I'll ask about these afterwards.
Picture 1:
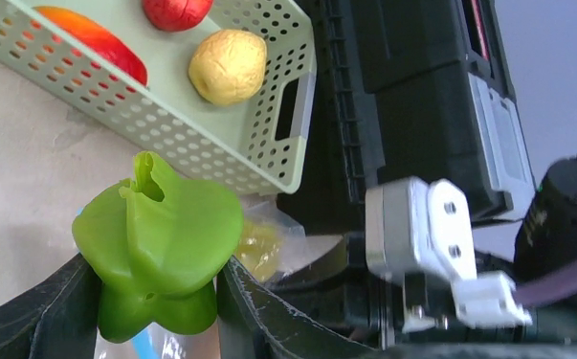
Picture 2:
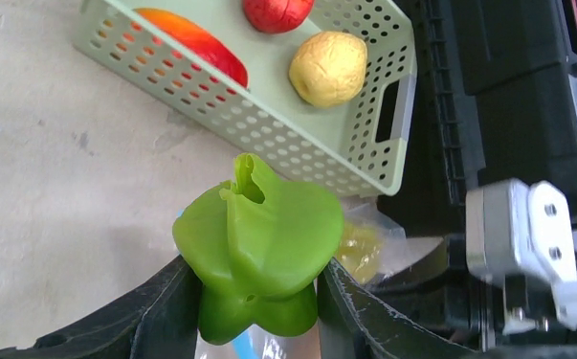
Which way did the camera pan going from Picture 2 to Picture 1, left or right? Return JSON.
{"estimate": "right"}

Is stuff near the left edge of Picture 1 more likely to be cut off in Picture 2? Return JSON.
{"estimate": "no"}

